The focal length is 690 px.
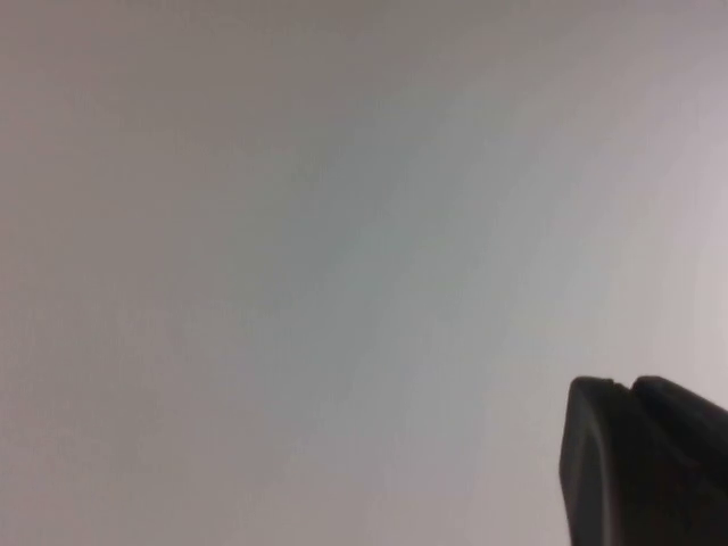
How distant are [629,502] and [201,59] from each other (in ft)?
1.36

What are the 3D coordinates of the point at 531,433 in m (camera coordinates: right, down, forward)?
(0.117, 0.101, 0.460)

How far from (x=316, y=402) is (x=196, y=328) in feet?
0.29

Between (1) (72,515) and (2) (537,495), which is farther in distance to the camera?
(2) (537,495)

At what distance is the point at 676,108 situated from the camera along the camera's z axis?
19.84 inches

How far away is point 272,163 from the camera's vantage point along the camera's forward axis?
0.44m

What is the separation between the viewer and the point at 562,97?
48.8 cm

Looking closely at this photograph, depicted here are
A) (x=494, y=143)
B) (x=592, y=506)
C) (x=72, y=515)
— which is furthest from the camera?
(x=494, y=143)

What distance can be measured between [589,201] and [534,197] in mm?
41

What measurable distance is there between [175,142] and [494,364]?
25.0 cm

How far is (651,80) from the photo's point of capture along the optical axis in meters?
0.50

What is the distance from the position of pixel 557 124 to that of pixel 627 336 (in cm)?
15.5

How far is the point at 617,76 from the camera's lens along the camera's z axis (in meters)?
0.50

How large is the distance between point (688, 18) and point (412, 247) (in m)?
0.28

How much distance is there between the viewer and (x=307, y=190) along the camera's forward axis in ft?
1.46

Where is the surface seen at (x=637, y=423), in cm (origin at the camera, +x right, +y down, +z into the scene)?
(3.9, 2.0, 9.7)

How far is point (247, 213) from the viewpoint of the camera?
0.44 meters

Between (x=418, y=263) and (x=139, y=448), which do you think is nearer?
(x=139, y=448)

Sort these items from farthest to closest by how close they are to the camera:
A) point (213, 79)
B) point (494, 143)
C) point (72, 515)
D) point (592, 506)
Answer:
point (494, 143) → point (213, 79) → point (72, 515) → point (592, 506)

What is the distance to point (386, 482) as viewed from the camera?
438 mm

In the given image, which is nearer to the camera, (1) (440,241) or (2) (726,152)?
(1) (440,241)

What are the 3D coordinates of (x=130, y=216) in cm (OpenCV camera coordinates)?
(-13.8, -4.0, 42.2)

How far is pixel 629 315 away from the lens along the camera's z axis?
0.48 metres
